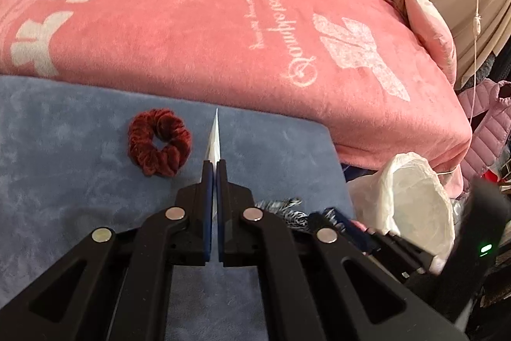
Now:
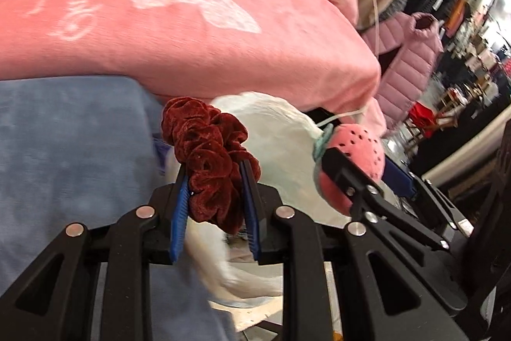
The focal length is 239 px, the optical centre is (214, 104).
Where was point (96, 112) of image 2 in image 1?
[313, 153]
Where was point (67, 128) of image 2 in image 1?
[293, 164]
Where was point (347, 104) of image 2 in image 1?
[442, 164]
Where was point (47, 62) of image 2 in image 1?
[272, 100]
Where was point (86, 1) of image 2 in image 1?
[300, 49]
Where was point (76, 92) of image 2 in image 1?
[293, 132]
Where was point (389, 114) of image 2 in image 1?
[466, 176]
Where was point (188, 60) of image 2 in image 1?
[372, 119]
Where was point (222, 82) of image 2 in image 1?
[377, 138]
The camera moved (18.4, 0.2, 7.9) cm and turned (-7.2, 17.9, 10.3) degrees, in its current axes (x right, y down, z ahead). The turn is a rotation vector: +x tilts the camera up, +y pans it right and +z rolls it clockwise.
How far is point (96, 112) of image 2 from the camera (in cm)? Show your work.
Same point in image 1: (313, 153)
Lens distortion: too large to triangulate
Depth ≈ 26.1 cm
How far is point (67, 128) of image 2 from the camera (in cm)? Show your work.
Same point in image 1: (293, 164)
Lens distortion: too large to triangulate
Depth ≈ 23.3 cm
